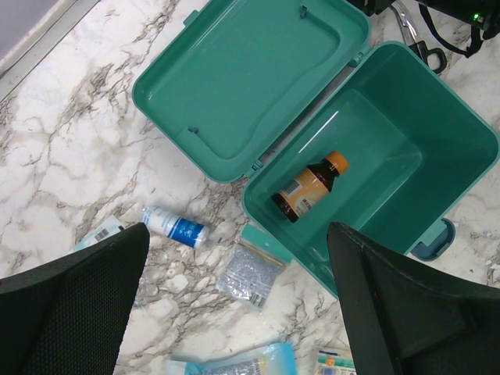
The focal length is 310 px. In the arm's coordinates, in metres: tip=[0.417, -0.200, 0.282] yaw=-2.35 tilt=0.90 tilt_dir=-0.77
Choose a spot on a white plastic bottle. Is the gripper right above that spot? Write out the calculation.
White plastic bottle: pixel (162, 222)
Spot straight below the gripper: (246, 214)
Error right in the picture ≈ -0.105 m
Error up in the picture ≈ -0.013 m
Picture right, in the arm's axes = (cos(yaw), sin(yaw)) = (cos(-2.35), sin(-2.35)) = (-0.703, -0.711)
Picture up, in the arm's axes = (-sin(yaw), cos(yaw)) = (0.711, -0.703)
Move = error right × picture right + error up × picture up = -0.105 × (-0.703, -0.711) + (-0.013) × (0.711, -0.703) = (0.065, 0.084) m
Goal = tip + move = (0.417, -0.200) + (0.065, 0.084) = (0.482, -0.116) m
Distance to move = √(0.065² + 0.084²) = 0.106 m
Lined up (within 0.02 m)? 0.106 ≥ 0.02, so no
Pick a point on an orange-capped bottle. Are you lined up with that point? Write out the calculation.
Orange-capped bottle: pixel (313, 183)
Spot straight below the gripper: (246, 214)
Error right in the picture ≈ 0.078 m
Error up in the picture ≈ 0.033 m
Picture right, in the arm's axes = (cos(yaw), sin(yaw)) = (cos(-2.35), sin(-2.35)) = (-0.703, -0.711)
Picture up, in the arm's axes = (-sin(yaw), cos(yaw)) = (0.711, -0.703)
Move = error right × picture right + error up × picture up = 0.078 × (-0.703, -0.711) + 0.033 × (0.711, -0.703) = (-0.031, -0.079) m
Goal = tip + move = (0.417, -0.200) + (-0.031, -0.079) = (0.386, -0.279) m
Distance to move = √((-0.031)² + (-0.079)²) = 0.085 m
Lined up (within 0.02 m)? 0.085 ≥ 0.02, so no
